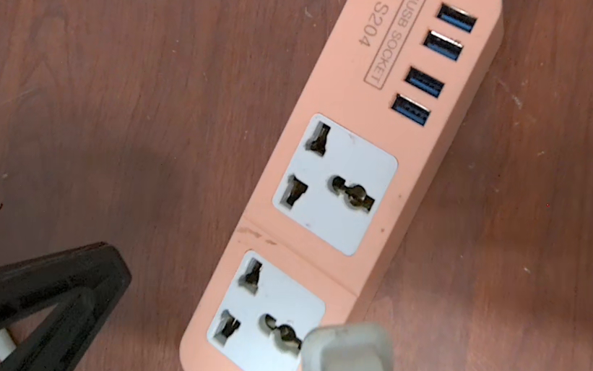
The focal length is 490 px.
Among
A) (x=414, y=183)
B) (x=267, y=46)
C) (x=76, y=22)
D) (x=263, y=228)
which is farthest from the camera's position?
(x=76, y=22)

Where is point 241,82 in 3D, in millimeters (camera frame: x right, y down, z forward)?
(-22, -42, 215)

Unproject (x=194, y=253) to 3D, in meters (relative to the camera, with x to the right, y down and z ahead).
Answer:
(-0.041, 0.026, 0.220)

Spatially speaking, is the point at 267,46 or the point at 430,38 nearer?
the point at 430,38

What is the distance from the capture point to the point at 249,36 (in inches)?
8.45

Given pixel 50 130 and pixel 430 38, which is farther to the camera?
pixel 50 130

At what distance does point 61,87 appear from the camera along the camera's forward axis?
10.05 inches

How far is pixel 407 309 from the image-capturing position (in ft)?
0.601

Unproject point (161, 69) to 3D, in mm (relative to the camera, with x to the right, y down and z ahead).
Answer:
(-60, -51, 232)

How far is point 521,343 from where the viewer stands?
16.6 centimetres

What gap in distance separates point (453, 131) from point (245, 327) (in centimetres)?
9.4

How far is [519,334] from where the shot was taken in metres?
0.167

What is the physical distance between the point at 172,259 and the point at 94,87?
0.288 feet

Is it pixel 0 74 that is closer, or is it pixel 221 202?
pixel 221 202

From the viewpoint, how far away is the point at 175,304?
22.3 centimetres

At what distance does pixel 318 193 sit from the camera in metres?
0.162

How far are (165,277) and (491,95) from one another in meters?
0.154

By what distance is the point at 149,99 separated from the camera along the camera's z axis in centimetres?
23.4

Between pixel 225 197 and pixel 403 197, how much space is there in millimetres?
90

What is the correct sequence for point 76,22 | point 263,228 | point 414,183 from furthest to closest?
point 76,22 → point 263,228 → point 414,183

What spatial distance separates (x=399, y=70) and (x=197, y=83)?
0.345 ft

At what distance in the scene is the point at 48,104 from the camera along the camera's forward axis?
0.845 feet

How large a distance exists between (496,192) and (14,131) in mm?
233
